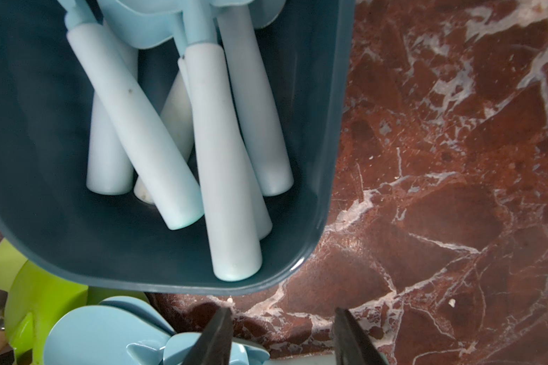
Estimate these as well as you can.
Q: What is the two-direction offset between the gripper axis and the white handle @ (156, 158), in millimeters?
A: left: 67, up: 43
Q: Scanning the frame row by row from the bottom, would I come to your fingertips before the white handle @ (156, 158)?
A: Yes
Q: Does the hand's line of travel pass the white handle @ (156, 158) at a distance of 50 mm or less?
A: No
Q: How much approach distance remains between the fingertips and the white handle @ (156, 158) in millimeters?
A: 54
